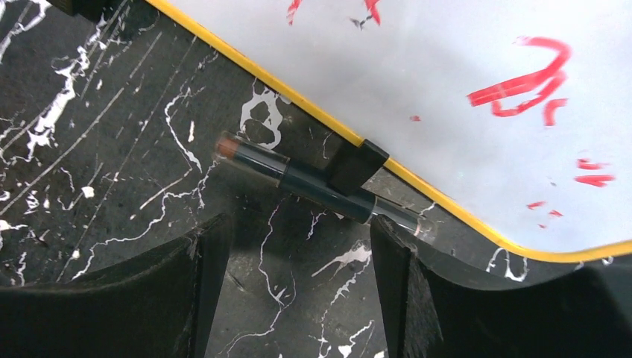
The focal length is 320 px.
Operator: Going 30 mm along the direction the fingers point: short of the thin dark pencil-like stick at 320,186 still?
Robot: No.
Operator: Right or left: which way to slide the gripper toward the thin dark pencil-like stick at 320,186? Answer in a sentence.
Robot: To line up with the thin dark pencil-like stick at 320,186, the gripper must shift right.
